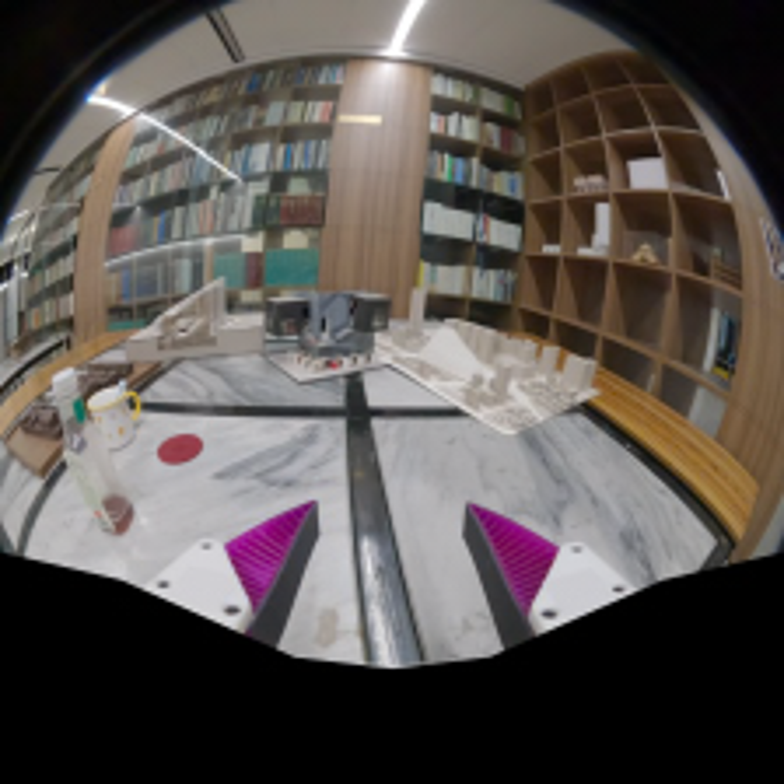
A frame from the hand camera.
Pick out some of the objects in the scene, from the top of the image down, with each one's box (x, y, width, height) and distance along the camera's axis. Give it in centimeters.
1. white building model: [126, 280, 140, 80]; 87.2 cm
2. white architectural city model: [378, 290, 220, 144]; 80.9 cm
3. red round coaster: [158, 434, 45, 32]; 41.8 cm

